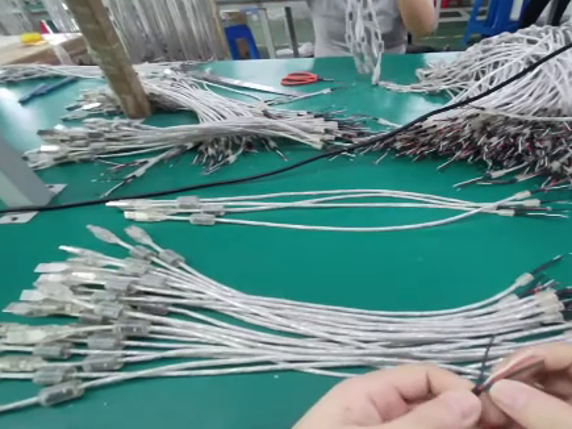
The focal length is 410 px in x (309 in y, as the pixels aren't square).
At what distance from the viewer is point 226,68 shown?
217.2cm

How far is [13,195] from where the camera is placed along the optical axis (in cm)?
55.0

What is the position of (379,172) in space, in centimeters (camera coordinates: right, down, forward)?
(12.5, -7.4, 53.1)

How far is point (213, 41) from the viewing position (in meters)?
1.943

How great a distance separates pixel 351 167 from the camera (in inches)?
21.69

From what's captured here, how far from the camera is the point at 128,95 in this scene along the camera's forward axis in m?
0.784

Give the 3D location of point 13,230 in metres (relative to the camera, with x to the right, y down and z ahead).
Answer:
(-0.326, 0.026, 0.531)

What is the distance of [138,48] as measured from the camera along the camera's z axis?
2065mm

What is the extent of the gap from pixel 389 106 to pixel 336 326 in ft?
2.040

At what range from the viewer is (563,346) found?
0.194 meters

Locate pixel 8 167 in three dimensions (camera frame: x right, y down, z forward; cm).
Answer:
(-32.7, -7.5, 52.4)

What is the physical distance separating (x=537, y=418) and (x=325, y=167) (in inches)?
17.45

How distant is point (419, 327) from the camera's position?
0.316 metres

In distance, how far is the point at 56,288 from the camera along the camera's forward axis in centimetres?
40.4
